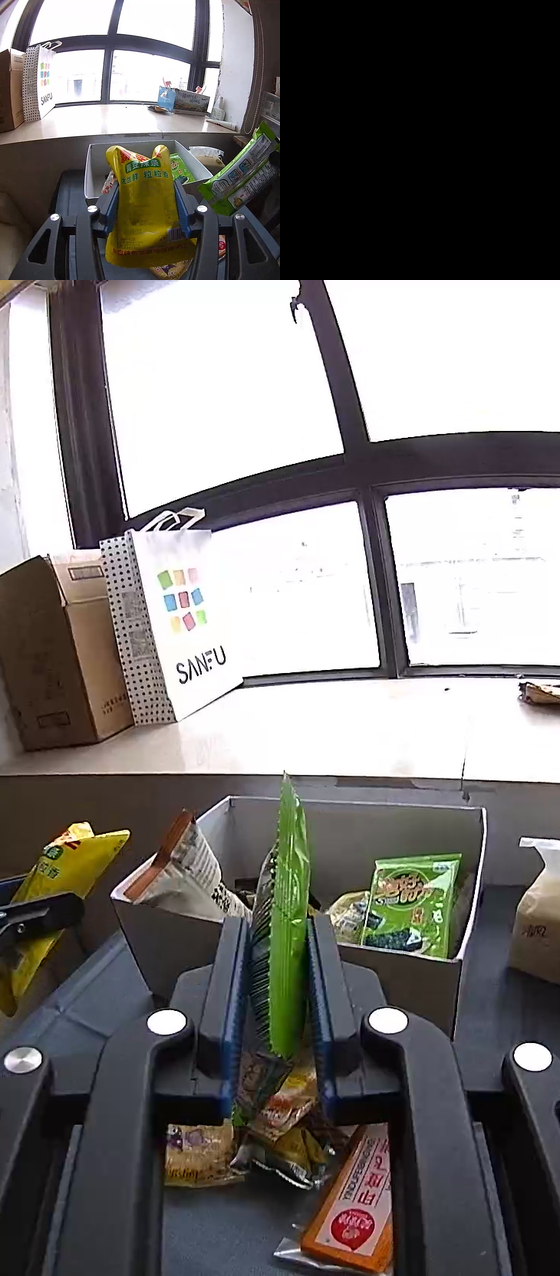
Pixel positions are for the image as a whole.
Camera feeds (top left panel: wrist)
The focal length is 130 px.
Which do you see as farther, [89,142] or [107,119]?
[107,119]

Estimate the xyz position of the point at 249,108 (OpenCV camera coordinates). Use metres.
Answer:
(0.647, -0.207, 0.570)

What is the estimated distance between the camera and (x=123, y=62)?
832 millimetres

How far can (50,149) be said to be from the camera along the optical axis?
37.4 cm

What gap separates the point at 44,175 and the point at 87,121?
284 mm

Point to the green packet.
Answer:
(242, 178)

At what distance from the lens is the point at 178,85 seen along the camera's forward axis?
3.394ft

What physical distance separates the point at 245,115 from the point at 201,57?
63.5cm

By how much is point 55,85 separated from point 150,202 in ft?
3.307

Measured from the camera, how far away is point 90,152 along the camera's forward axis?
35.3cm

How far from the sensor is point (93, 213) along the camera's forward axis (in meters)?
0.068

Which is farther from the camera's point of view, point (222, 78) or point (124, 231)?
point (222, 78)

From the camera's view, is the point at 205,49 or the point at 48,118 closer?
the point at 48,118

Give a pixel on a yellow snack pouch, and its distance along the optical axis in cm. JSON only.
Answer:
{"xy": [145, 193], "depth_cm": 9.6}

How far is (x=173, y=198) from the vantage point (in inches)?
3.73

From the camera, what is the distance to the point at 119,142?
1.457 feet

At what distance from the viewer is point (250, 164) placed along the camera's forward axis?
0.134 metres

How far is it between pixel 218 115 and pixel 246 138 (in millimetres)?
248

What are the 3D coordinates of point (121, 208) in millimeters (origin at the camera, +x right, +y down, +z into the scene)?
(-15, 51, 90)

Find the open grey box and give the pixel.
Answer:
[89,170]
